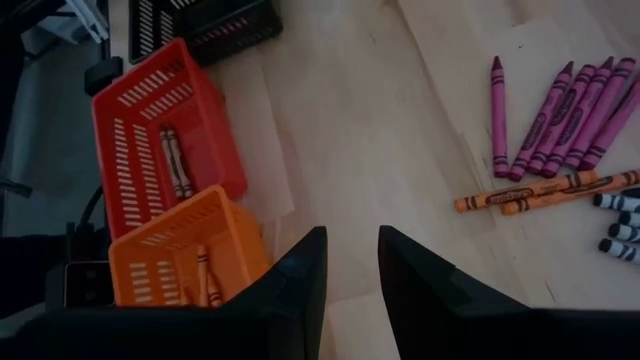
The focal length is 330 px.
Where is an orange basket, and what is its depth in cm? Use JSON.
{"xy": [154, 253], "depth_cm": 27.7}
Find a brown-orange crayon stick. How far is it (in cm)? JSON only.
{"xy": [472, 203], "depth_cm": 22.3}
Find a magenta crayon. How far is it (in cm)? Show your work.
Location: (563, 78)
Endpoints: (512, 179), (572, 61)
Size in the image = sqrt((572 - 512)**2 + (179 - 61)**2) = 132 px
Real size ~ 9.3 cm
Distance = focal length * real size / size in the image = 330 * 9.3 / 132 = 23.3 cm
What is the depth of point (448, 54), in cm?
26.0
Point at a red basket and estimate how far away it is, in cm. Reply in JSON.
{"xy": [165, 95], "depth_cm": 32.4}
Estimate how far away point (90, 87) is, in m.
0.395
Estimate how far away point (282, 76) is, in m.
0.309
